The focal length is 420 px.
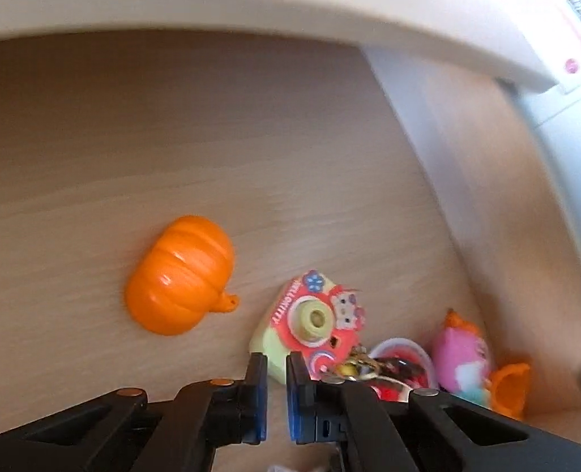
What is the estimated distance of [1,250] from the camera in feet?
0.525

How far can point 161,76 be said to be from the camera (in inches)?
9.15

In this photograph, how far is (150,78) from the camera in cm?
22.8

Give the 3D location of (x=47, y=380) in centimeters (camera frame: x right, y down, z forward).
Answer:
(-10.6, 6.2, 15.4)

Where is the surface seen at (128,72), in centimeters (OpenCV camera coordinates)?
(-9.4, -9.8, 22.2)

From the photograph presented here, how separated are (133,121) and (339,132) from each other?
0.141 m

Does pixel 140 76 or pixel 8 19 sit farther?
pixel 140 76

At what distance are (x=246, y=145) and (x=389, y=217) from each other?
110 mm

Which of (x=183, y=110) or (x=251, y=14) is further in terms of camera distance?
(x=183, y=110)

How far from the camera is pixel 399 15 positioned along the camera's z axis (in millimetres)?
157

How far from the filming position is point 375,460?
6.6cm

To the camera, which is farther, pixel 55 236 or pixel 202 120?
pixel 202 120

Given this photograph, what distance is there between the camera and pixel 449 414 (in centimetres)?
8.2

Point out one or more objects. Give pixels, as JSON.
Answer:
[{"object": "orange plastic pumpkin", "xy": [180, 275]}]

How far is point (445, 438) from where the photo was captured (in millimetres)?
71

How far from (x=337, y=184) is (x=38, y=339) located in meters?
0.198

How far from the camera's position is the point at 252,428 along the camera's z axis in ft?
0.314

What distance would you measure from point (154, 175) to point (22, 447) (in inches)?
6.71
